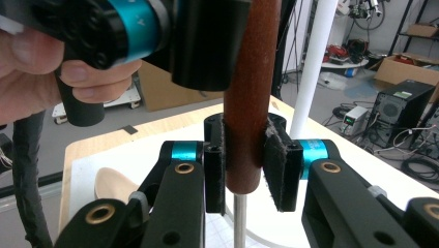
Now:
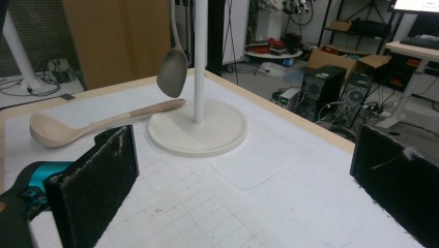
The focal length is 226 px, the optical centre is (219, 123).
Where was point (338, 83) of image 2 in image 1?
[421, 102]
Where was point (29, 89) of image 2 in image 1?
hidden
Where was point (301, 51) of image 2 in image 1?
[367, 59]
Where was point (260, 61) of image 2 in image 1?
hidden
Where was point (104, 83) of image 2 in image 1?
[159, 92]
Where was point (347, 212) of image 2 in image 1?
out of view
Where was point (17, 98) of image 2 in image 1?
hidden
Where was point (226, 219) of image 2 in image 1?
out of view
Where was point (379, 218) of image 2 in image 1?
out of view
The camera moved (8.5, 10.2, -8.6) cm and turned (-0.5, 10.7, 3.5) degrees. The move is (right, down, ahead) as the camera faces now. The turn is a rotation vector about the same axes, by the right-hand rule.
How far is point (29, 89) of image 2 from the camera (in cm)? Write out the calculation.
Same point in image 1: hidden, so can't triangulate
Estimated depth: about 183.0 cm
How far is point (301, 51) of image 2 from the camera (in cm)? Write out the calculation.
Same point in image 1: (367, 59)
Lens distortion: small
Without the rotation = (367, 59) rotated by (0.5, -10.7, -3.5) degrees = (309, 56)
Parallax in x = 309 - 301 = 8 px, too small to triangulate
Estimated depth: about 303.2 cm
